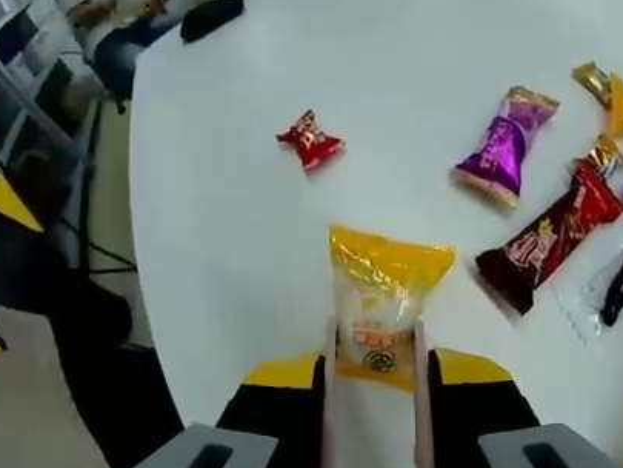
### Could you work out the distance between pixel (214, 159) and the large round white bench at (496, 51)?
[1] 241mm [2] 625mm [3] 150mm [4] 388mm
1

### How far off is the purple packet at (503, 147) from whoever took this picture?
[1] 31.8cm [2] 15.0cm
2

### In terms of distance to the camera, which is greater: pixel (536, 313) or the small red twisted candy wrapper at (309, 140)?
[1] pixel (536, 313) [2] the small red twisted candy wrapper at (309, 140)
2

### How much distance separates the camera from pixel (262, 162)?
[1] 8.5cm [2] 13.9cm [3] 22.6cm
3

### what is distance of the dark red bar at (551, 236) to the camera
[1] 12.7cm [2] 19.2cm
1

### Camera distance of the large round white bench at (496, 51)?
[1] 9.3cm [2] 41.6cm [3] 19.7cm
3

